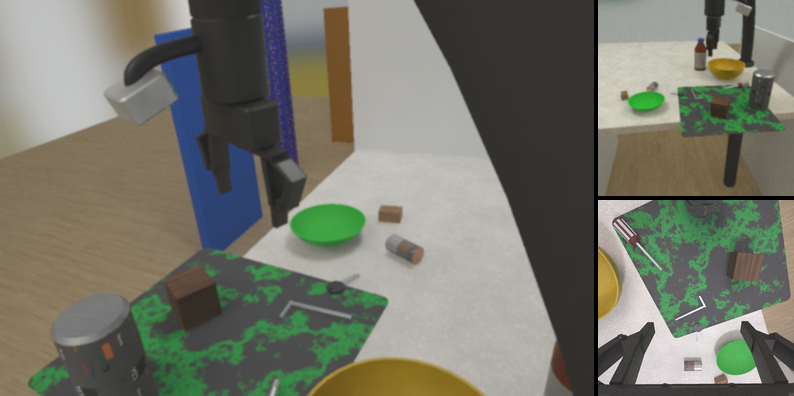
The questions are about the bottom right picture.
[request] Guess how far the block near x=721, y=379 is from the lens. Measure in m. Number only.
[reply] 0.382
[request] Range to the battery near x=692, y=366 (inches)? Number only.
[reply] 13.8
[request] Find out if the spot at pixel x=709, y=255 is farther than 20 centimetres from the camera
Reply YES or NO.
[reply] YES.
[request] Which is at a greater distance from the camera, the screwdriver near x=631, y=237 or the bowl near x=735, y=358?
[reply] bowl
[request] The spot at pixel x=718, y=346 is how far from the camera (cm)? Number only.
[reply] 35.8
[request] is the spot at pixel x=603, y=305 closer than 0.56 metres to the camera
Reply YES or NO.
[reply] YES.
